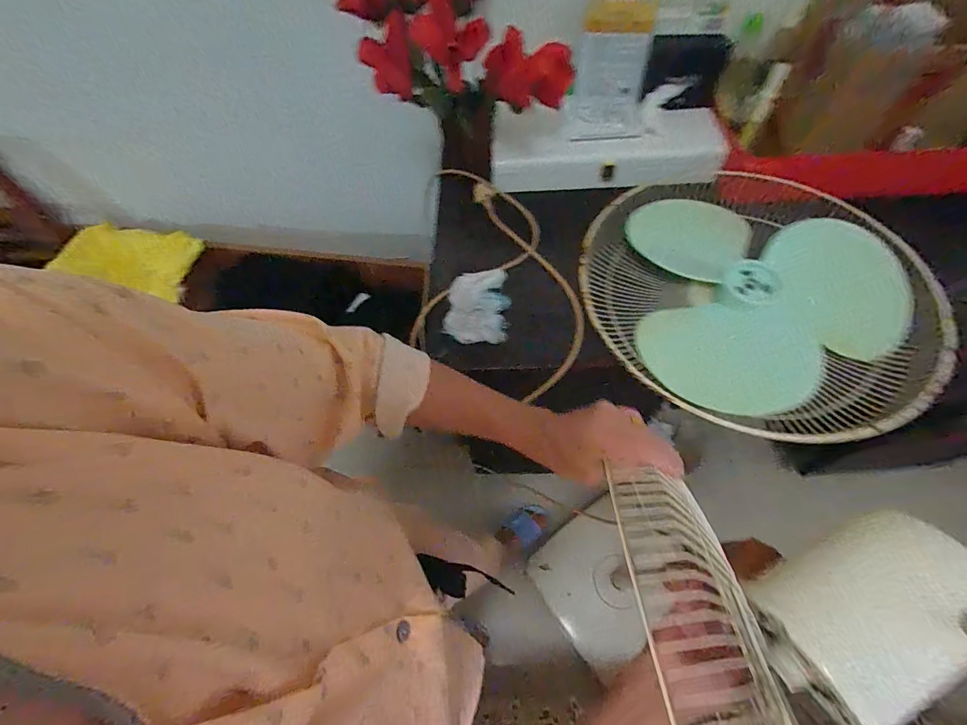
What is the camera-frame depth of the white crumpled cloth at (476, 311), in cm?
57.9
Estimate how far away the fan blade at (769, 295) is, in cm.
57.2
